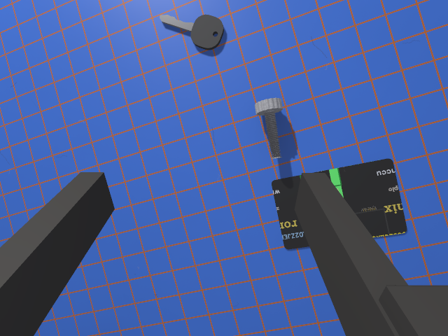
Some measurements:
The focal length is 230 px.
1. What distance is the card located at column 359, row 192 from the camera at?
0.166 meters
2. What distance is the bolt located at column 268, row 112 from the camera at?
0.164 meters
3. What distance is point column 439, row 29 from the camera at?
0.157 meters
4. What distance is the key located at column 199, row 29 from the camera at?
0.179 meters
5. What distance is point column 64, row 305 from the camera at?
0.208 meters
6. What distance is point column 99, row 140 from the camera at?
0.199 meters
